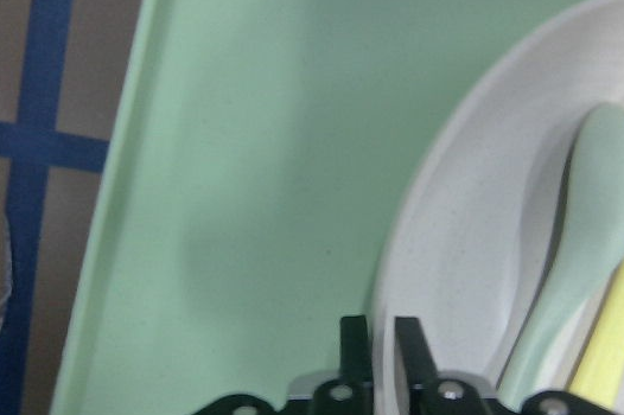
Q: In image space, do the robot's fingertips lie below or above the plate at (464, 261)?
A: below
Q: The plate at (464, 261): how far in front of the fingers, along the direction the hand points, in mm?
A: 32 mm
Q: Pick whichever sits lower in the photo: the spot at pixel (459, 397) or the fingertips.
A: the spot at pixel (459, 397)
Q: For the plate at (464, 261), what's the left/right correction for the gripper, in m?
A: right by 0.028 m
